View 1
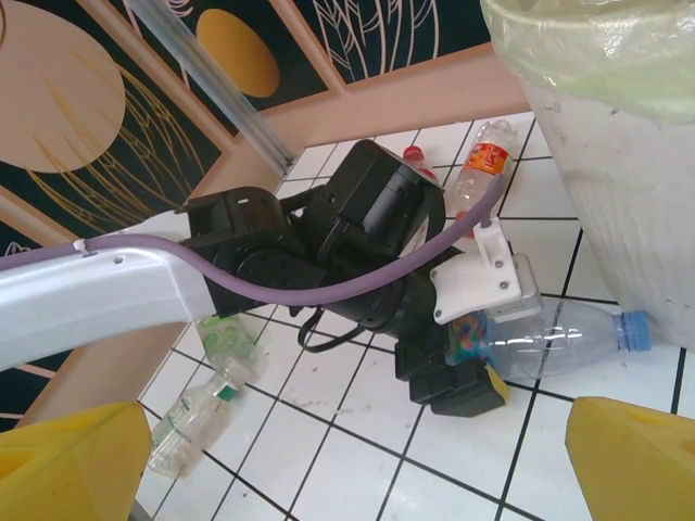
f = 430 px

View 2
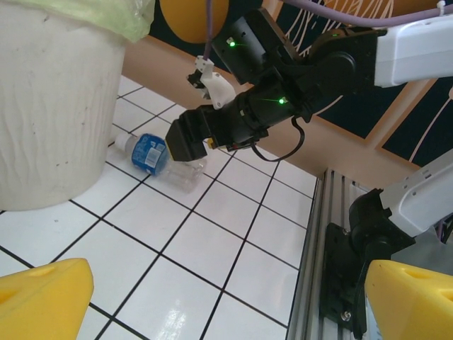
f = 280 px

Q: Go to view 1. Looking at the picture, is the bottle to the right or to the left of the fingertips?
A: Right.
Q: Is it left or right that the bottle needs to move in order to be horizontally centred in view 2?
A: Right.
